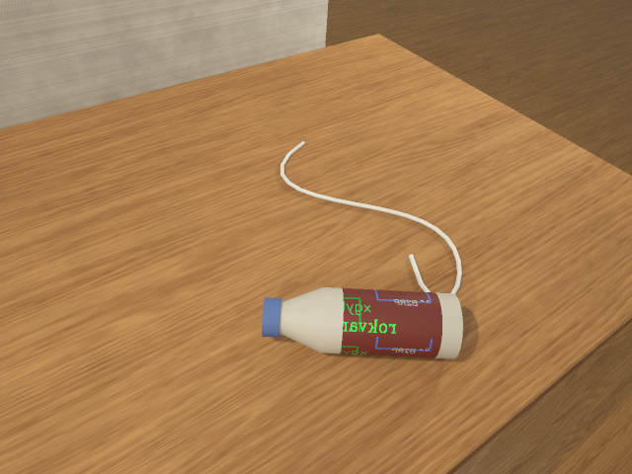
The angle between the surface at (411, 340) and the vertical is 26 deg.
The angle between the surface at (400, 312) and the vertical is 73 deg.
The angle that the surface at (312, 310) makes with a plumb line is 61 deg.
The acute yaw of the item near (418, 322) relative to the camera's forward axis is 88 deg.
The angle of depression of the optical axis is 45 deg.
